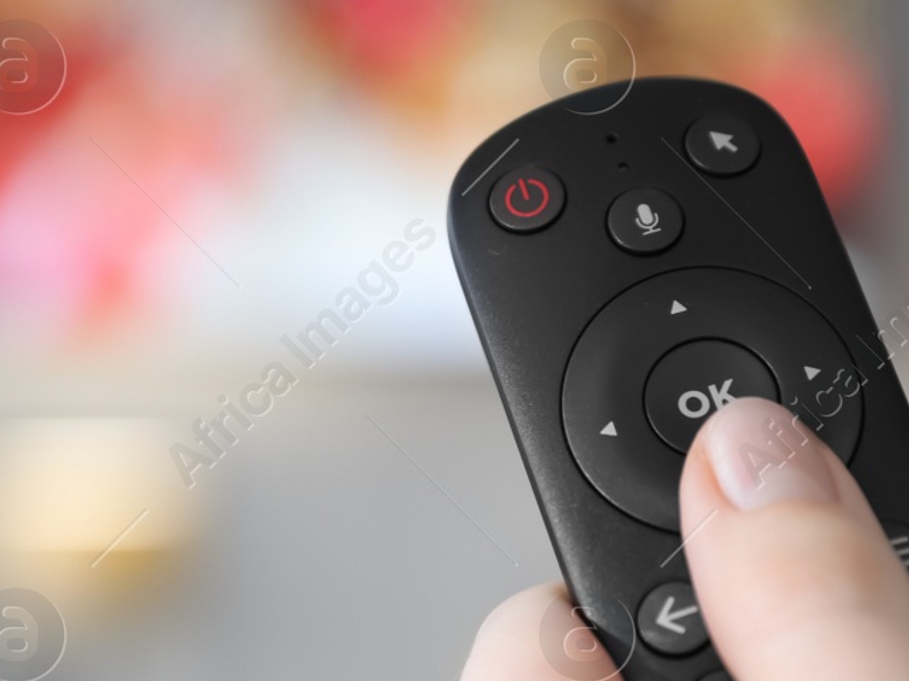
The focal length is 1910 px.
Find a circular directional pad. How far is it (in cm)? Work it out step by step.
Position in the image: (697, 377)
Endpoints: (565, 422), (838, 333)
Size in the image = sqrt((838 - 565)^2 + (422 - 333)^2) = 287 px
Actual size ≈ 3.1 cm
Depth = focal length * actual size / size in the image = 1910 * 3.1 / 287 = 20.6 cm
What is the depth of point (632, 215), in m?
0.214
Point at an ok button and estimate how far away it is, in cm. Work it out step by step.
Position in the image: (702, 385)
Endpoints: (645, 413), (758, 358)
Size in the image = sqrt((758 - 645)^2 + (413 - 358)^2) = 126 px
Actual size ≈ 1.3 cm
Depth = focal length * actual size / size in the image = 1910 * 1.3 / 126 = 19.7 cm
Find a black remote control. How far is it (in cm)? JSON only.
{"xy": [674, 333], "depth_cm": 20.6}
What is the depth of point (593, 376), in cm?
20.5
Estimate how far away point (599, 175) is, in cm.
21.8
